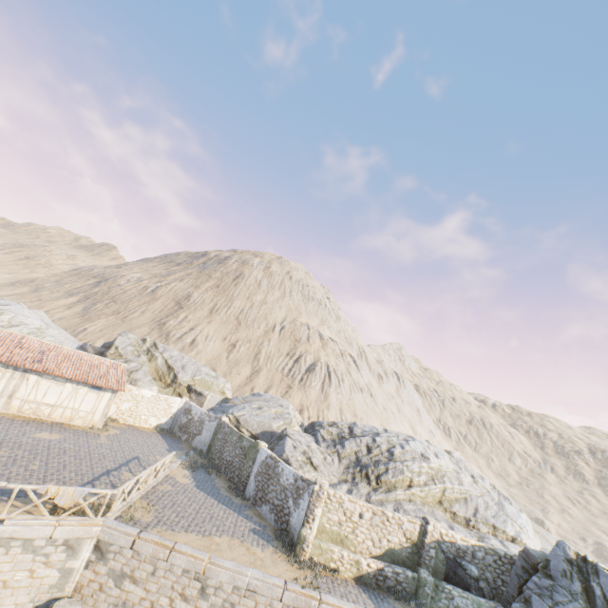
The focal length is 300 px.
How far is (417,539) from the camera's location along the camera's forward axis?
1544 cm

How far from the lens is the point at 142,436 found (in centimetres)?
2395

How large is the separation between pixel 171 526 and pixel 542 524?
3655 inches

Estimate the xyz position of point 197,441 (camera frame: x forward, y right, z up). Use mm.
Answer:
(26000, -9141, -11741)

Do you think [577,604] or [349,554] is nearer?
[577,604]

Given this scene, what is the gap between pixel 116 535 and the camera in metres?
11.6

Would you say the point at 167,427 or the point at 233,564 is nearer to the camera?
the point at 233,564

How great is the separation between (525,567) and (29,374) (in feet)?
97.8

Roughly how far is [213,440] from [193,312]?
43.9m

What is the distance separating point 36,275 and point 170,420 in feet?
251

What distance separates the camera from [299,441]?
23.2 m

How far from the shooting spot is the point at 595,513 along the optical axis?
79.3 m

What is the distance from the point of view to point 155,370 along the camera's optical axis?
3225 cm

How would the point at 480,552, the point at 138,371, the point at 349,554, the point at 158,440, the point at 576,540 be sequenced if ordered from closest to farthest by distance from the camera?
the point at 349,554
the point at 480,552
the point at 158,440
the point at 138,371
the point at 576,540

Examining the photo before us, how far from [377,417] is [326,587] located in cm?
4878

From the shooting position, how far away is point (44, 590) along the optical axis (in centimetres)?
1061

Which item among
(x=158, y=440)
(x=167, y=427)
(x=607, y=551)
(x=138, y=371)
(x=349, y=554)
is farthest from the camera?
(x=607, y=551)

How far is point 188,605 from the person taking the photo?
11273 millimetres

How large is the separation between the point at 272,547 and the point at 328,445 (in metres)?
11.1

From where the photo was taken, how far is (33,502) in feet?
34.8

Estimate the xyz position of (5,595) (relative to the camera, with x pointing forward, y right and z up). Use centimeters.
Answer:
(1002, -984, -959)

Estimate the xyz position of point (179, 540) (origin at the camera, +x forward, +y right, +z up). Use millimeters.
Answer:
(12438, -5111, -9658)

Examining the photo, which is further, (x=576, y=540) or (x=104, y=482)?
(x=576, y=540)
